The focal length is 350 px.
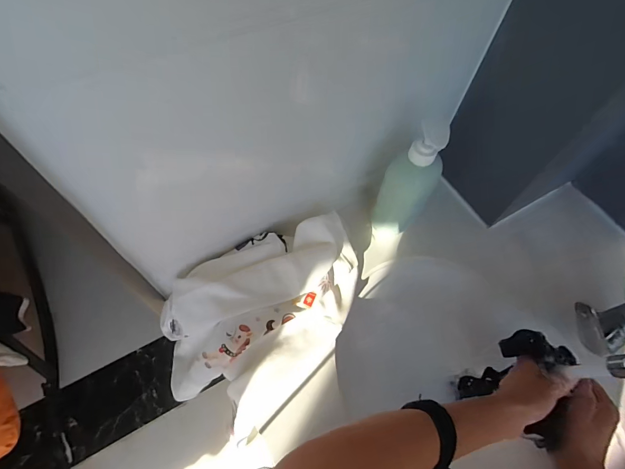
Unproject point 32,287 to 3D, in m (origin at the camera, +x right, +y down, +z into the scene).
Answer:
(-1.067, 0.206, 1.318)

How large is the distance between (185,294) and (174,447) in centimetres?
96.8

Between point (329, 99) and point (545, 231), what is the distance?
1.646ft

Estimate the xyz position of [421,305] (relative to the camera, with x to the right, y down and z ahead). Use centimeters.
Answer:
(20.6, 13.6, 65.7)

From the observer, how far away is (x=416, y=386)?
63.2 centimetres

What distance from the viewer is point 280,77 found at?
69.4 cm

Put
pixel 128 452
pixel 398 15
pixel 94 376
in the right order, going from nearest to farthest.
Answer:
pixel 398 15 < pixel 128 452 < pixel 94 376

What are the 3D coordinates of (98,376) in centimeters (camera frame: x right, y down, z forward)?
(-75.9, 50.7, 121.2)

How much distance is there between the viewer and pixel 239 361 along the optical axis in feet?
1.569

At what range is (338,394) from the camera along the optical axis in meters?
0.480

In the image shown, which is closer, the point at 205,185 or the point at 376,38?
the point at 376,38

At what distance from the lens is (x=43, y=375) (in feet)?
3.752

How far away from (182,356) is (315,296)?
0.235 metres

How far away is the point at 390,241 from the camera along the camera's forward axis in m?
0.596

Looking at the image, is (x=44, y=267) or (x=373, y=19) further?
(x=44, y=267)

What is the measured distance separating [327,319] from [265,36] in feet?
1.728

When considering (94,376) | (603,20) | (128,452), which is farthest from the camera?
(94,376)

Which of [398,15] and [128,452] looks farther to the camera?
[128,452]

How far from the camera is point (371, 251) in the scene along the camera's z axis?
0.595 m

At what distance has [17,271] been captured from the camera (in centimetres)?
125.8

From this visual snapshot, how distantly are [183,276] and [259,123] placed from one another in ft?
1.141

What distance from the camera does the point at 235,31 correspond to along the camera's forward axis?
668mm

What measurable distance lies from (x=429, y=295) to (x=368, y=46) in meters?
0.455
